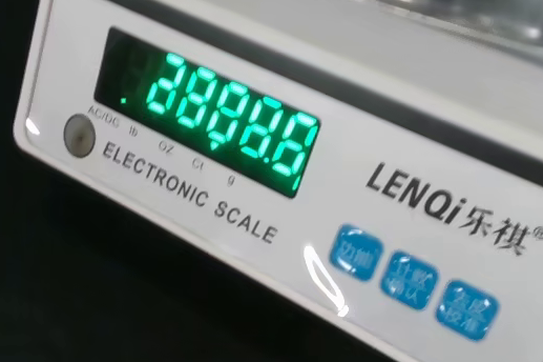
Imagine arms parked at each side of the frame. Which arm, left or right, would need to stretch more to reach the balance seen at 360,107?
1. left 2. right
1

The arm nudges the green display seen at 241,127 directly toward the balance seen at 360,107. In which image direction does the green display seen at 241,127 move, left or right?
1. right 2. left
1

